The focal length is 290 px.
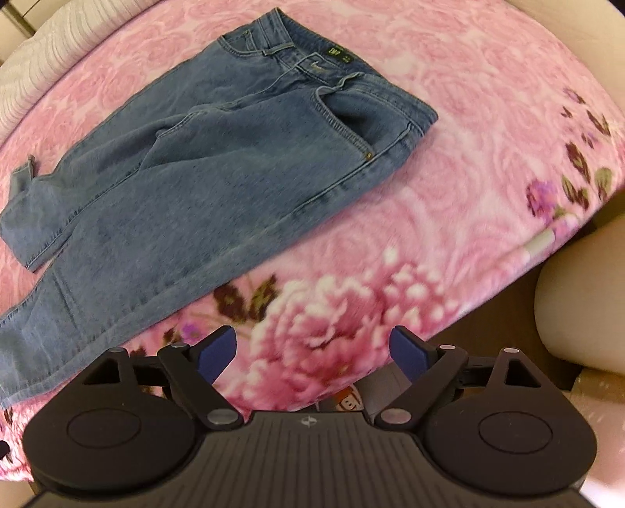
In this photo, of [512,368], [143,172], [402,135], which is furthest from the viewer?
[143,172]

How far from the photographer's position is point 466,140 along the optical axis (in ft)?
0.951

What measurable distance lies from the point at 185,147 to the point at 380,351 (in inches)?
12.21

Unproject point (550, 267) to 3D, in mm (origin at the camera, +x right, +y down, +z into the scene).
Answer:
(724, 17, 656)

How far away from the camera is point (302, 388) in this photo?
26.6 cm

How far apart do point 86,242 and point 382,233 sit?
1.224ft

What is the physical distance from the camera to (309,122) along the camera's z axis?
0.273 metres

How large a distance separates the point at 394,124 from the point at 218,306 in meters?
0.249

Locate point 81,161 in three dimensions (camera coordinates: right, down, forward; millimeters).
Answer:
(-393, -174, 368)

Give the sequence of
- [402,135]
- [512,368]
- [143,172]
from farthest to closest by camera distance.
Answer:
[143,172]
[402,135]
[512,368]

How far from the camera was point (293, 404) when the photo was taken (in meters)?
0.266

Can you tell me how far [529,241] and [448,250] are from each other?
0.110 m

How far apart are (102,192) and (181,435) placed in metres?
0.420

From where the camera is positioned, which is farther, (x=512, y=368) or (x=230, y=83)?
(x=230, y=83)

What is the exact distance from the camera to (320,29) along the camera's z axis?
1.244 feet

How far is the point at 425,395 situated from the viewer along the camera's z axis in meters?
0.064

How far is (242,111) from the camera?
0.957 feet

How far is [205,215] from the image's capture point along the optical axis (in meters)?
0.289

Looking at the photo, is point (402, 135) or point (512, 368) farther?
point (402, 135)

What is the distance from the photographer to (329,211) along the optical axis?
10.31 inches

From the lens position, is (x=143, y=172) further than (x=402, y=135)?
Yes

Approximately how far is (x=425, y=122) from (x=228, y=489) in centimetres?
32.5

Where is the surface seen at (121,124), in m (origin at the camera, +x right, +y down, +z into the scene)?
(-0.308, -0.227, 0.367)
